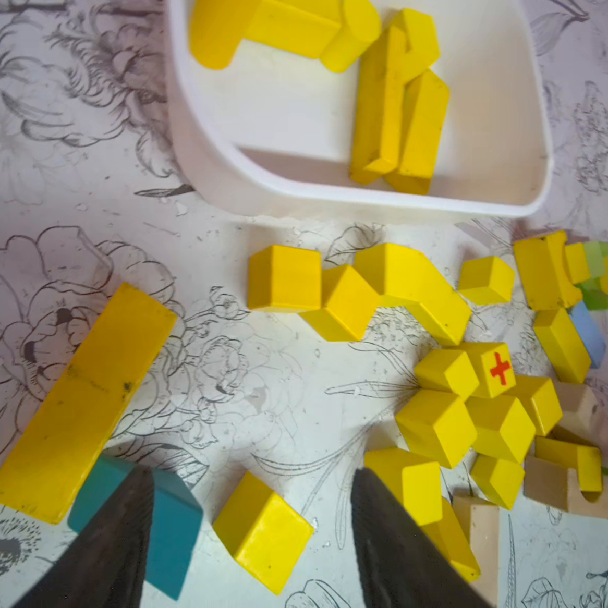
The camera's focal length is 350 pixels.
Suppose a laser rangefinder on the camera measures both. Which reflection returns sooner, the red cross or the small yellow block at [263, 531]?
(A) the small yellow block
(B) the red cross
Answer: (A)
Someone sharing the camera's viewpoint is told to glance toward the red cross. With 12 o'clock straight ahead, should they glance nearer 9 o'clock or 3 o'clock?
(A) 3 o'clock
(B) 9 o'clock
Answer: (A)
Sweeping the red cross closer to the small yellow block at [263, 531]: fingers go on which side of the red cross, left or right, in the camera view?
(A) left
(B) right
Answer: (B)
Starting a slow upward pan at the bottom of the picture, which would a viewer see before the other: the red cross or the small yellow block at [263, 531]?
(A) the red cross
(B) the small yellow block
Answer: (B)
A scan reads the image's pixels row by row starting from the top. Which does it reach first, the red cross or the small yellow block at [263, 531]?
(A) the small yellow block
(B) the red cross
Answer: (B)
